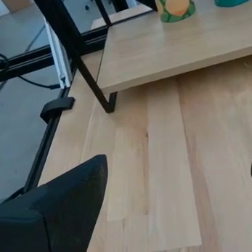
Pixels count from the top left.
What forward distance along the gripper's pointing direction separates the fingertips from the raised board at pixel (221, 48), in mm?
225 mm more.

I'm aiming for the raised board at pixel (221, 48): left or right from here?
Right!

